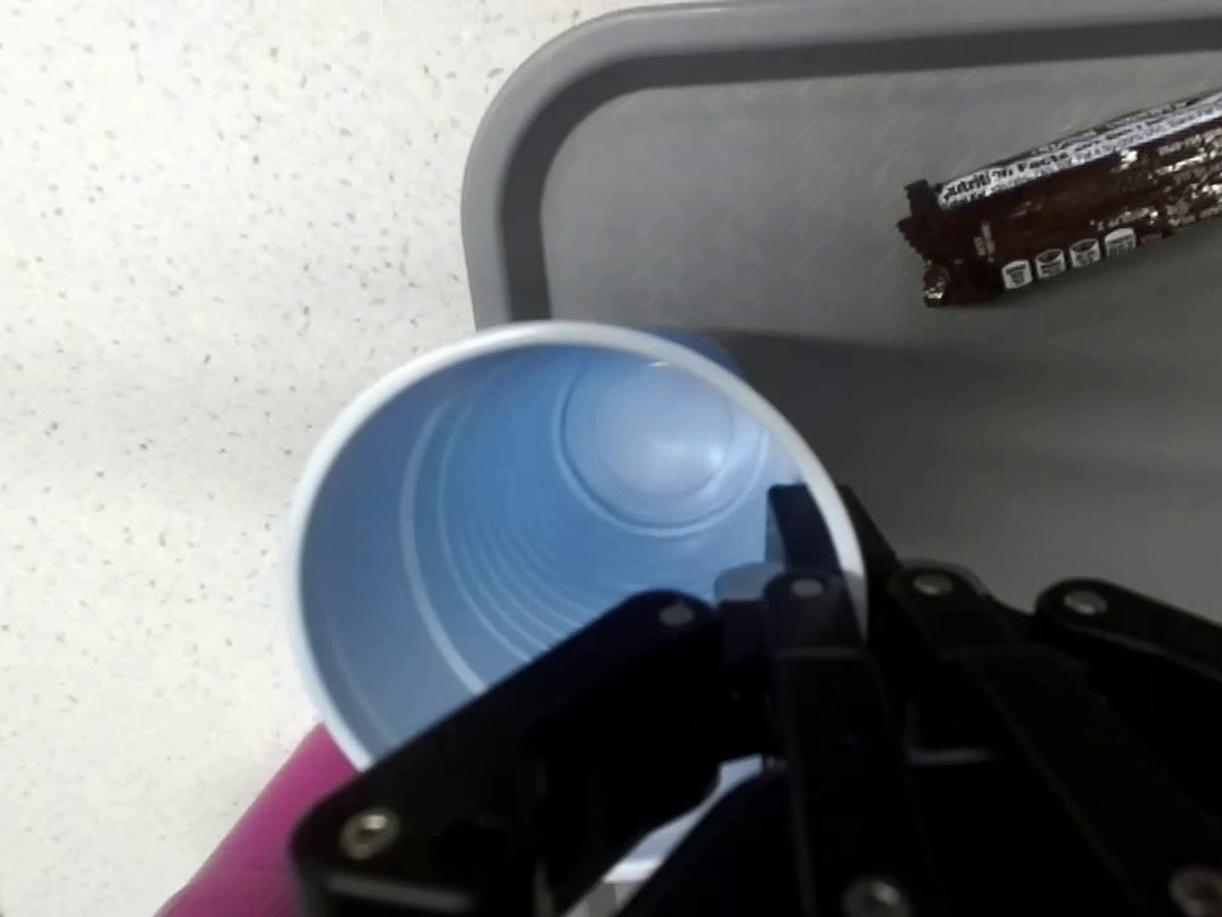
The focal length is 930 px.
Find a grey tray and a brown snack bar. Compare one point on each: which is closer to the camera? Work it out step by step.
Grey tray: pixel (1166, 428), depth ≈ 28.8 cm
Brown snack bar: pixel (1059, 208), depth ≈ 24.2 cm
Depths: 24.2 < 28.8
Closer to the camera: brown snack bar
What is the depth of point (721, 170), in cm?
26.7
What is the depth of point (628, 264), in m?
0.280
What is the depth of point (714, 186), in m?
0.269
